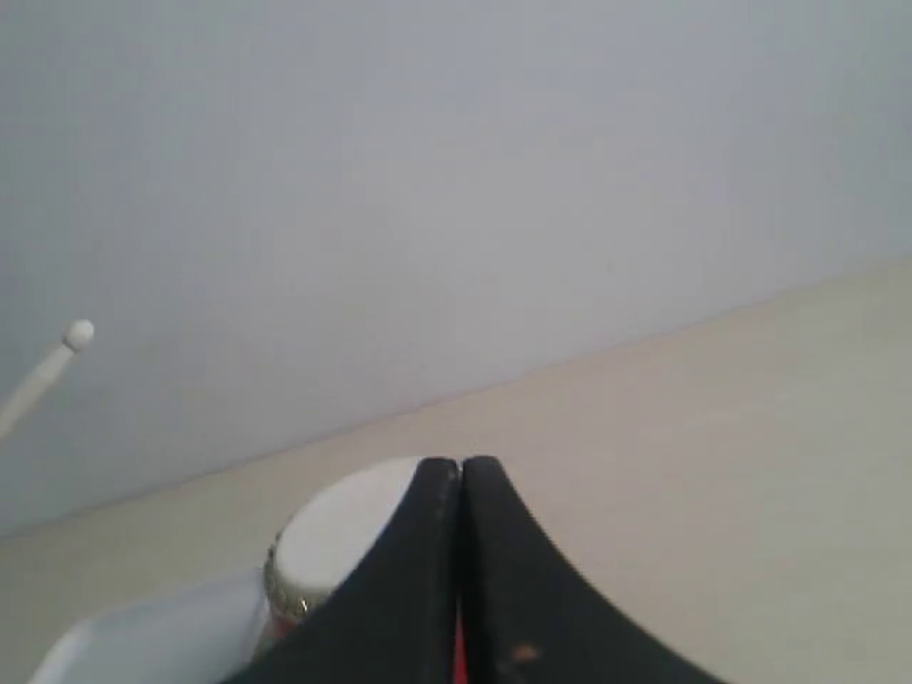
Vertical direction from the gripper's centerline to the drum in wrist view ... down
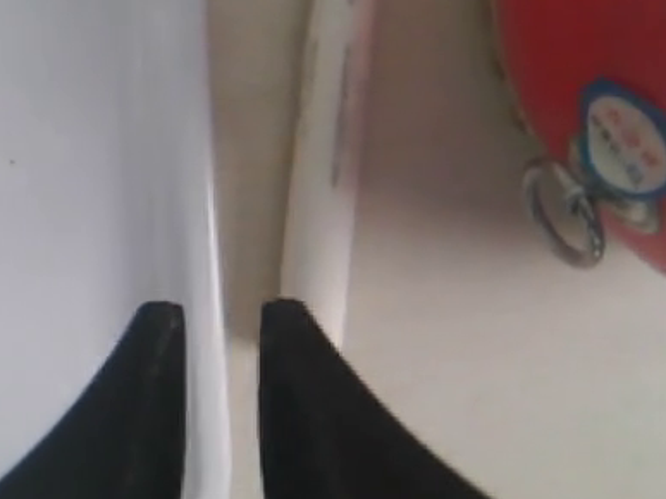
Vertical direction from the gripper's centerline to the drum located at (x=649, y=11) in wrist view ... up
